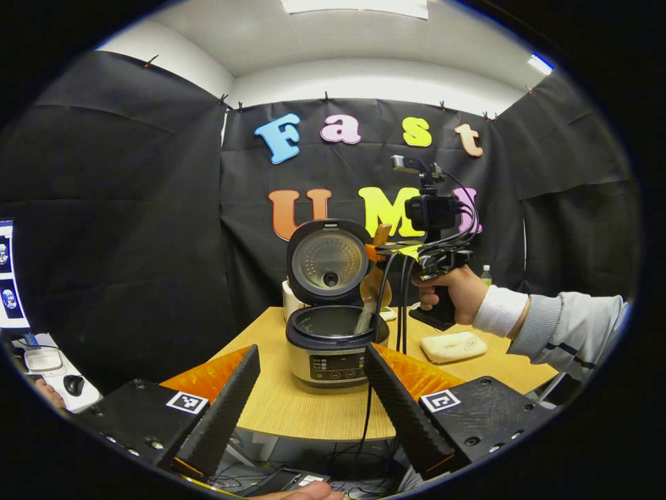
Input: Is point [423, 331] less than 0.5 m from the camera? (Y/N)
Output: N
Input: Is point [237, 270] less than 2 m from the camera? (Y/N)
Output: Y
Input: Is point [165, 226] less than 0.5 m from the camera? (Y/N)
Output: N
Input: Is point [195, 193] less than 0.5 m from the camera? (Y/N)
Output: N
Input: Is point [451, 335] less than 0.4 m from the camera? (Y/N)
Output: N
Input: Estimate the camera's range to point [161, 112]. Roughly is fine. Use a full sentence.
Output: Point [161, 112] appears at a camera distance of 0.56 m.
